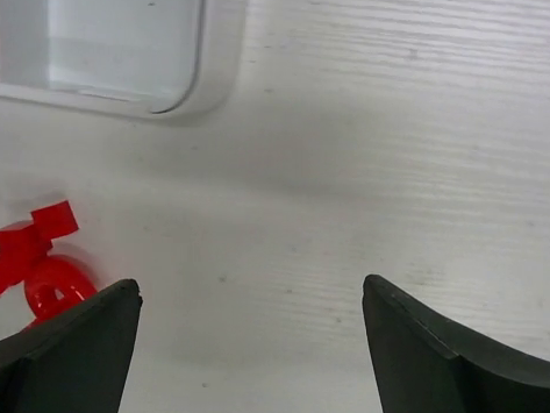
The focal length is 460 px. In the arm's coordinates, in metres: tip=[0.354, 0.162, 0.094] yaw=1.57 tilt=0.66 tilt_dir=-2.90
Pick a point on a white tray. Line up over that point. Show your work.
White tray: pixel (118, 29)
Spot straight below the gripper: (281, 237)
Error right in the picture ≈ -0.067 m
Error up in the picture ≈ 0.090 m
Picture right, in the arm's axes = (cos(yaw), sin(yaw)) = (cos(1.57), sin(1.57)) = (0.001, 1.000)
Picture up, in the arm's axes = (-sin(yaw), cos(yaw)) = (-1.000, 0.001)
Move = error right × picture right + error up × picture up = -0.067 × (0.001, 1.000) + 0.090 × (-1.000, 0.001) = (-0.090, -0.067) m
Goal = tip + move = (0.354, 0.162) + (-0.090, -0.067) = (0.264, 0.095) m
Distance to move = √((-0.090)² + (-0.067)²) = 0.112 m
Already lined up (within 0.02 m)? 0.112 ≥ 0.02, so no
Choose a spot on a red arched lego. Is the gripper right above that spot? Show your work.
Red arched lego: pixel (56, 285)
Spot straight below the gripper: (281, 237)
Error right in the picture ≈ -0.111 m
Error up in the picture ≈ -0.026 m
Picture right, in the arm's axes = (cos(yaw), sin(yaw)) = (cos(1.57), sin(1.57)) = (0.001, 1.000)
Picture up, in the arm's axes = (-sin(yaw), cos(yaw)) = (-1.000, 0.001)
Move = error right × picture right + error up × picture up = -0.111 × (0.001, 1.000) + (-0.026) × (-1.000, 0.001) = (0.026, -0.111) m
Goal = tip + move = (0.354, 0.162) + (0.026, -0.111) = (0.380, 0.051) m
Distance to move = √(0.026² + (-0.111)²) = 0.114 m
Lined up (within 0.02 m)? 0.114 ≥ 0.02, so no
